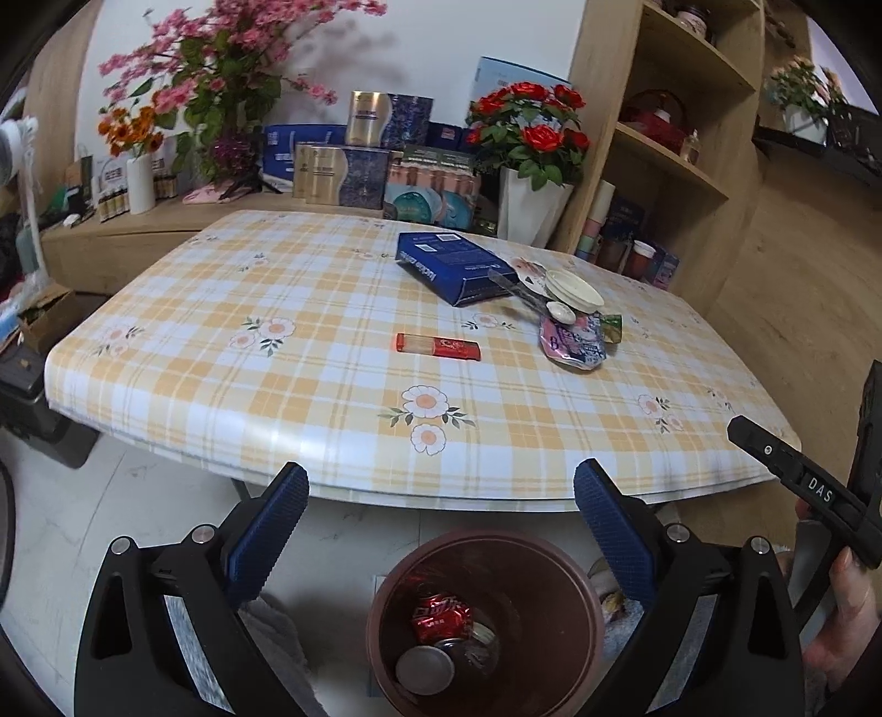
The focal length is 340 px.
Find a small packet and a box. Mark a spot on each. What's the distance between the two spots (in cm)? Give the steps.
Small packet: at (439, 348), depth: about 34.3 cm
Box: at (452, 265), depth: about 42.1 cm
Difference in the image plane: about 11.2 cm
Depth difference = 42.1 - 34.3 = 7.8 cm
Distance = sqrt(difference in the image plane^2 + depth difference^2) = sqrt(11.2^2 + 7.8^2) = 13.6 cm
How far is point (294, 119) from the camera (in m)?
0.804
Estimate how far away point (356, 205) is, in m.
0.813
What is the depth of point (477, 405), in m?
0.292
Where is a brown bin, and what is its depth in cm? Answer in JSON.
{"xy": [574, 602], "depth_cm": 31.5}
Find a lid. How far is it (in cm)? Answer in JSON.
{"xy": [574, 287], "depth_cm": 41.9}
